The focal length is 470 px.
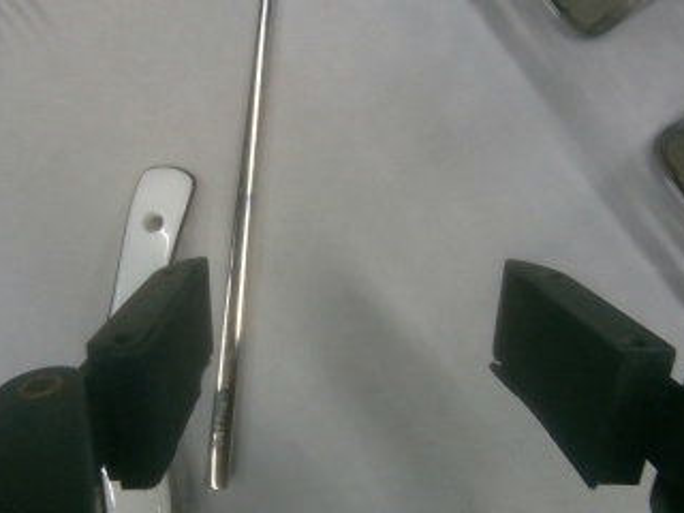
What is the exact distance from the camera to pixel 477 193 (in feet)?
0.514

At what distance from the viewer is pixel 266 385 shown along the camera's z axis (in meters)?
0.142

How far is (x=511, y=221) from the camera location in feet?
0.516

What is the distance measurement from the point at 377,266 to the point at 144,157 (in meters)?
0.082

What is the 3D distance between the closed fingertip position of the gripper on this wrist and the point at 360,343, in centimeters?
4.0

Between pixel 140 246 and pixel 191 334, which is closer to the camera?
pixel 191 334

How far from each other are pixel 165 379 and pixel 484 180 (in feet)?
0.400

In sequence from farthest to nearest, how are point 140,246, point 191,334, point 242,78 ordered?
1. point 242,78
2. point 140,246
3. point 191,334

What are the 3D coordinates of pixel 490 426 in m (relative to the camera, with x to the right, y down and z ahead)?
(0.047, 0.054, 0.150)

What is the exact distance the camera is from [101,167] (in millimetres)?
142

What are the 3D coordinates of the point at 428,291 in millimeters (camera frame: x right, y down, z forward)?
(28, 11, 152)

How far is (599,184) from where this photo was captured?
16.2 centimetres

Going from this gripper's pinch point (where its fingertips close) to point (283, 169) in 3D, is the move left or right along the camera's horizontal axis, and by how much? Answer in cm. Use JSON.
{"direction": "left", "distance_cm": 2.0}

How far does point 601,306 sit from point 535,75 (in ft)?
0.363

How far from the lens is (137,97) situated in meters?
0.145

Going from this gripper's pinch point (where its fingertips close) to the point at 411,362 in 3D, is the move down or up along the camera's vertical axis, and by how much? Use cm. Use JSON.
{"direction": "down", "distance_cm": 2.7}

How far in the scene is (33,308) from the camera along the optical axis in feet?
0.443

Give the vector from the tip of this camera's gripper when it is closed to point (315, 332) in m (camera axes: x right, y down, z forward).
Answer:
(-0.010, 0.017, 0.033)

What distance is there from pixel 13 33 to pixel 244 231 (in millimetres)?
99

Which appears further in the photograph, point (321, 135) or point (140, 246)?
point (321, 135)

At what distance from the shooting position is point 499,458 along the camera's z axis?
0.150 m

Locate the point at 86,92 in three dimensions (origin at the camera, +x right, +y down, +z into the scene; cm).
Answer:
(-8.2, -5.3, 14.3)

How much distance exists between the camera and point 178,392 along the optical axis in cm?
7.8

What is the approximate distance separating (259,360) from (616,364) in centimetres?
9.9

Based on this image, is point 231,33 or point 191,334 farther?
point 231,33

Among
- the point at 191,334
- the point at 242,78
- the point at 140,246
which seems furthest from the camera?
the point at 242,78
